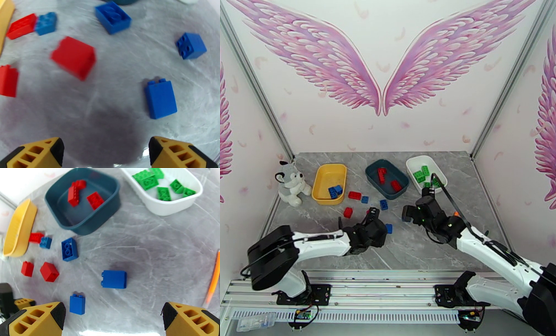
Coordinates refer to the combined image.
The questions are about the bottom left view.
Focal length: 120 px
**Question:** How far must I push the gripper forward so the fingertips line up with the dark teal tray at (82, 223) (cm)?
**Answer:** Still 15.1 cm.

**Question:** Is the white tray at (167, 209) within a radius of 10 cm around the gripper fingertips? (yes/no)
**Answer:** No.

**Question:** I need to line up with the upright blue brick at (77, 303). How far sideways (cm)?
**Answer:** Just about 7.6 cm left.

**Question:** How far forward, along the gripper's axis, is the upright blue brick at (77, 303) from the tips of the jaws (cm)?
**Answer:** About 8.9 cm, forward only.

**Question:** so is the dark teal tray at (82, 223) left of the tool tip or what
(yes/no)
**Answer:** Yes.

